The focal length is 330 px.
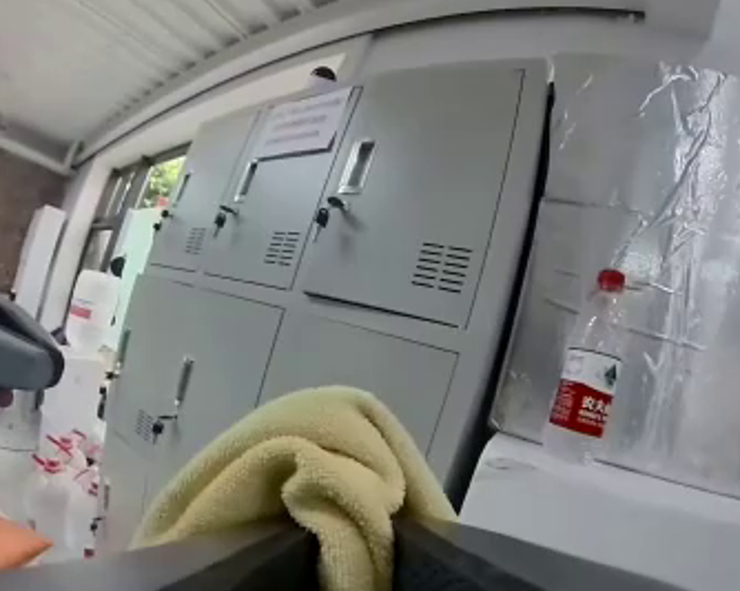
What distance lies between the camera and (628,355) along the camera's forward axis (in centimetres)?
36.6

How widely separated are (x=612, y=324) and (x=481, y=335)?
0.511 feet

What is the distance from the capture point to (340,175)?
0.567m

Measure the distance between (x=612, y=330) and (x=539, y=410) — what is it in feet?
0.458

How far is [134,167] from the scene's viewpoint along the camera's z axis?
3.212 metres

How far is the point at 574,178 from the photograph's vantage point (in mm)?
463

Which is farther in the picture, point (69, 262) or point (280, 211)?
point (69, 262)

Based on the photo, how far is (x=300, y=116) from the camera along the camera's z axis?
0.678 meters

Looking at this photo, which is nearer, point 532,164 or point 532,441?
point 532,441

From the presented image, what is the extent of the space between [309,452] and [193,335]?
0.650 m

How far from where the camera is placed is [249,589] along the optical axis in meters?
0.054

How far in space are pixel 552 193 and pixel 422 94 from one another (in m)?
0.269

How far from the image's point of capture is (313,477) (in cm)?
8.5

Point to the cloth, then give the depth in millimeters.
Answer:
(309, 494), 85 millimeters

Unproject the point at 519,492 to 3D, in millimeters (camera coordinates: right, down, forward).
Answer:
(142, 180, 265)

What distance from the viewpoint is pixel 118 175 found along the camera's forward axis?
135.26 inches

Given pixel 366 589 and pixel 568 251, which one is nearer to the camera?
pixel 366 589

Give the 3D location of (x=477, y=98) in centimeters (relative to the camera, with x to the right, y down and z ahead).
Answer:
(16.5, -30.9, 48.5)

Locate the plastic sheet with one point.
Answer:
[679,249]
